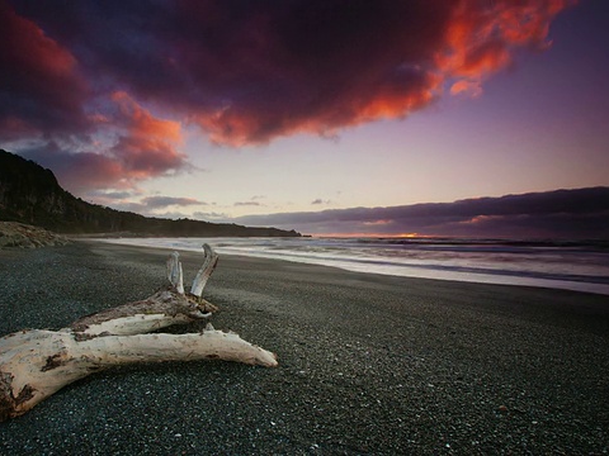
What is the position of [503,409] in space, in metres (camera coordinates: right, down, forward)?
(1.65, 1.55, 2.81)

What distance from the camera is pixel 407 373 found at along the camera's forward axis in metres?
3.29

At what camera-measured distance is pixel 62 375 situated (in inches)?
87.4

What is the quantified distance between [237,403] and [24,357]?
1.64 meters

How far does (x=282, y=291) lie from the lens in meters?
7.22

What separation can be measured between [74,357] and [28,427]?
52 centimetres

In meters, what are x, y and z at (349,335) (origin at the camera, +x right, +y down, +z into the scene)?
(0.58, 1.51, 4.35)

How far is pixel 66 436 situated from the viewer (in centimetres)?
185

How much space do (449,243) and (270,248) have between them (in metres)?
29.0

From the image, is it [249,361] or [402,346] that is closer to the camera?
[249,361]

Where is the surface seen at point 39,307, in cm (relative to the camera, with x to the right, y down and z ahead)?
(-413, 124, 424)

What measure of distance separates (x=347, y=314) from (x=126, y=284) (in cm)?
496

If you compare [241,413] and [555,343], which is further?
[555,343]

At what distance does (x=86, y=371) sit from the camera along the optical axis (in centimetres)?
237

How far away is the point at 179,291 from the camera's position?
4.11 meters

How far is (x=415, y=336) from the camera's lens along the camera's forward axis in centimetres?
456

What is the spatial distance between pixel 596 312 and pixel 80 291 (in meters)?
10.7

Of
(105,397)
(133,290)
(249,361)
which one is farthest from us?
(133,290)

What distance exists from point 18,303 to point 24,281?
6.28 feet

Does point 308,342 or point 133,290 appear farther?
point 133,290

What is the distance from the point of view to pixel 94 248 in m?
20.5

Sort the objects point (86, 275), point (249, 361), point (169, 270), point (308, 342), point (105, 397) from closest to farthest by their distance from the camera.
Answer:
point (105, 397)
point (249, 361)
point (308, 342)
point (169, 270)
point (86, 275)

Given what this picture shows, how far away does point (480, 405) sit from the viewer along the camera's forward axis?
9.26 ft
